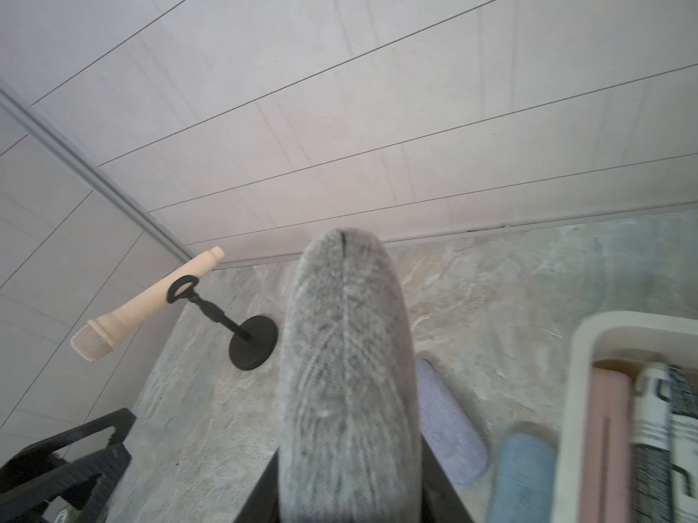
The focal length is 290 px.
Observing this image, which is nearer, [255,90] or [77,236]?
[255,90]

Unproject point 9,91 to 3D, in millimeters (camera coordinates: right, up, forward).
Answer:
(-640, 300, 568)

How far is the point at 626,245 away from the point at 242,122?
0.645 meters

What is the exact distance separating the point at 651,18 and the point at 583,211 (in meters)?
0.255

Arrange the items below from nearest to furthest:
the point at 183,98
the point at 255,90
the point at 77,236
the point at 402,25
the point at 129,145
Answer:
the point at 402,25 < the point at 255,90 < the point at 183,98 < the point at 129,145 < the point at 77,236

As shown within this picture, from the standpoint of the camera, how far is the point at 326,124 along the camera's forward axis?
487mm

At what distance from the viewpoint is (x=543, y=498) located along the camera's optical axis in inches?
11.78

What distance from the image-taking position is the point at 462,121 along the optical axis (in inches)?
17.60

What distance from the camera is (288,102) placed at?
0.474 m

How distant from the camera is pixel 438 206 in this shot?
1.851 ft

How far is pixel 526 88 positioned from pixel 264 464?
0.652 m

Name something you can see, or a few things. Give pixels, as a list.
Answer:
- grey case (345, 362)

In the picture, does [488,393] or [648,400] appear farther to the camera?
[488,393]

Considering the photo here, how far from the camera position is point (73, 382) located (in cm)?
62.4

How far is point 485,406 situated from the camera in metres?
0.401

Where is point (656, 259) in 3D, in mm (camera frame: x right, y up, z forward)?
(447, 1, 430)

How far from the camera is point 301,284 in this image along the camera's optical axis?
7.0cm

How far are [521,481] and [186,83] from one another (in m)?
0.695
